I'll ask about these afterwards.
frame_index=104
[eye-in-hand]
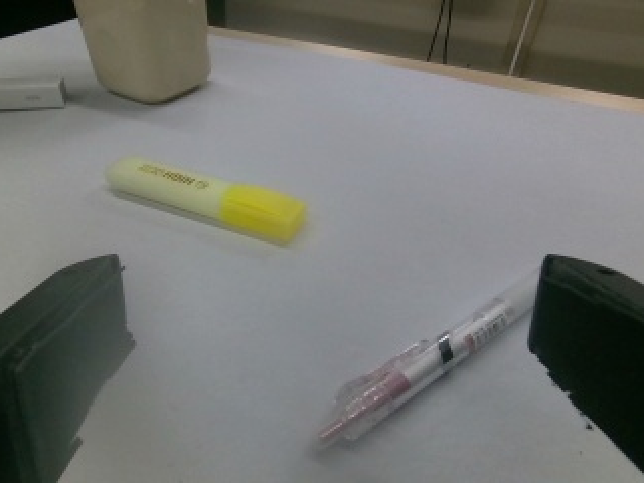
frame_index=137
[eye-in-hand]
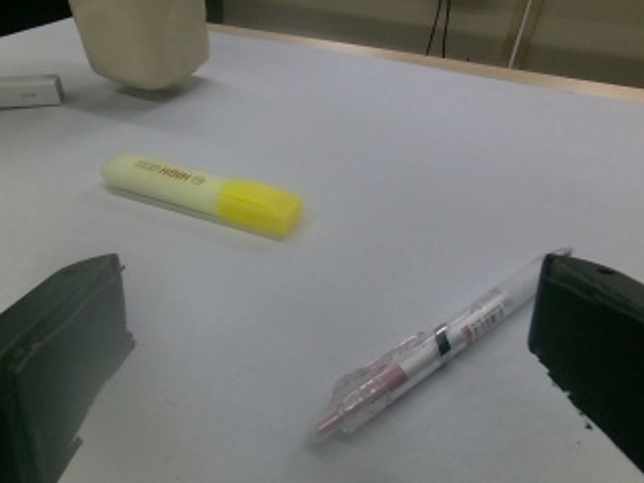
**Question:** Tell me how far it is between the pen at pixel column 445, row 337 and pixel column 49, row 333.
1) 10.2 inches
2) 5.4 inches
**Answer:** 2) 5.4 inches

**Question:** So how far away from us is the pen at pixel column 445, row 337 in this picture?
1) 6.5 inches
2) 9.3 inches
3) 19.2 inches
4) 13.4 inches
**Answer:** 1) 6.5 inches

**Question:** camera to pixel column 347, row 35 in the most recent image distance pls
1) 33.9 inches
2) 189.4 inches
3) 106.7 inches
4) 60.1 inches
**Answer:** 4) 60.1 inches

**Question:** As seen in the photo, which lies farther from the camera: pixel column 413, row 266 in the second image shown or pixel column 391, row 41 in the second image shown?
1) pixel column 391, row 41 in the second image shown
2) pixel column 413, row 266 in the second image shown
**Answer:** 1) pixel column 391, row 41 in the second image shown

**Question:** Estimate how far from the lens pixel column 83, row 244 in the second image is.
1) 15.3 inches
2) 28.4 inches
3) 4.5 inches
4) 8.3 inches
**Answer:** 4) 8.3 inches

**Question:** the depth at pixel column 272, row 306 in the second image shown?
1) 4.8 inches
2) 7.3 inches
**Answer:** 2) 7.3 inches

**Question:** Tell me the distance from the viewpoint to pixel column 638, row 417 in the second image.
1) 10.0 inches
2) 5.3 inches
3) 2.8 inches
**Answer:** 3) 2.8 inches

